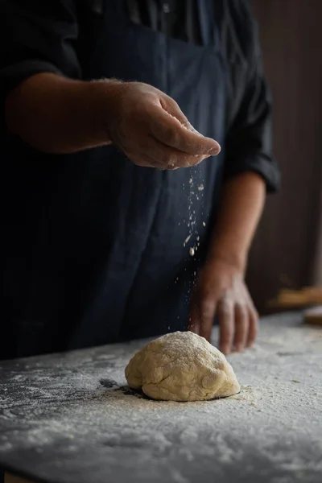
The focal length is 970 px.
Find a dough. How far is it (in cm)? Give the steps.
Location: (181, 369)
Endpoints: (127, 365), (235, 376)
Size in the image = √((235 − 127)² + (376 − 365)²) = 109 px
Actual size ≈ 16.5 cm
Distance from the camera = focal length × actual size / size in the image = 970 × 16.5 / 109 = 146.8 cm
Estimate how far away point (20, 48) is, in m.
1.739
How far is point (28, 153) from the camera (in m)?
1.853
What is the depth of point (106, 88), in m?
1.532
